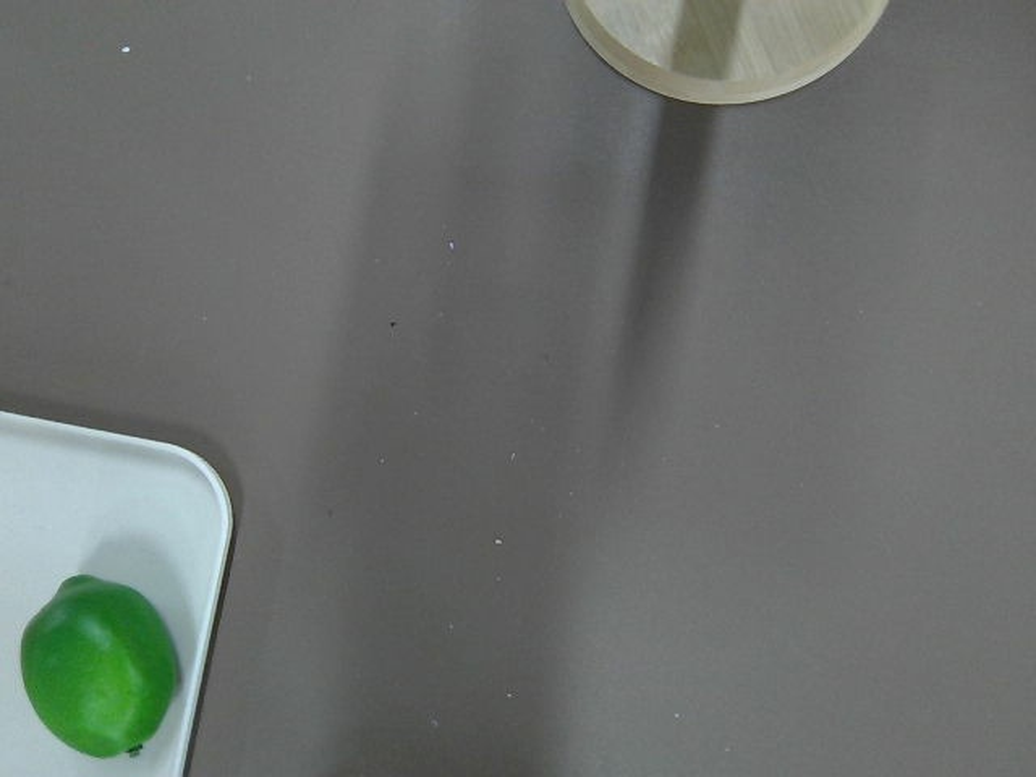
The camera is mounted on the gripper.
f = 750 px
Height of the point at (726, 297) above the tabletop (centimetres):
0.0
